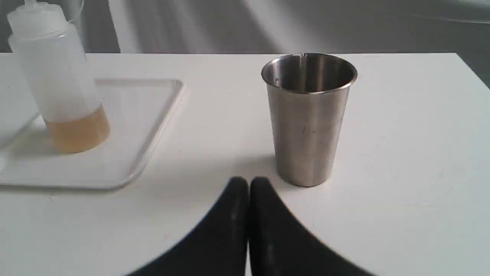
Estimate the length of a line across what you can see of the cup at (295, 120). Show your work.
Real size ≈ 14.1 cm
Opposite edges: (280, 177), (315, 53)
Size in the image = √((315 − 280)² + (177 − 53)²) = 129 px
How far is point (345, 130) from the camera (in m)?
0.470
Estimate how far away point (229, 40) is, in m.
1.073
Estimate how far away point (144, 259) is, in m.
0.308
